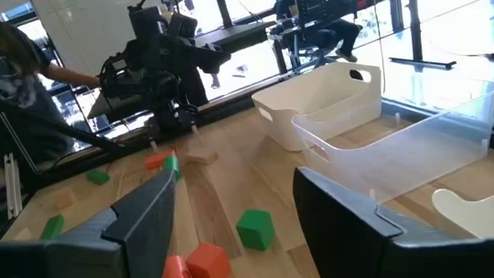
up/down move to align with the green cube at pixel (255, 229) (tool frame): Down by 156mm
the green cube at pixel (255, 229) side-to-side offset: Right by 39mm
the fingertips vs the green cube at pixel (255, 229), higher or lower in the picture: Higher
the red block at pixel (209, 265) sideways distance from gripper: Left by 11mm
